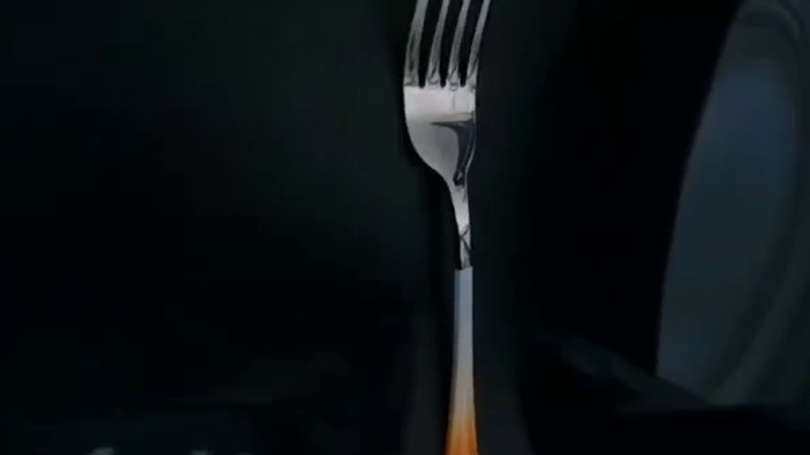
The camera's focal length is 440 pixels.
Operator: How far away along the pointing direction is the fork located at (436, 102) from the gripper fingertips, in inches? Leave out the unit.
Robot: 0.4
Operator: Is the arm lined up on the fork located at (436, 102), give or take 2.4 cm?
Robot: No
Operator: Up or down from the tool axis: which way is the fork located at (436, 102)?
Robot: up
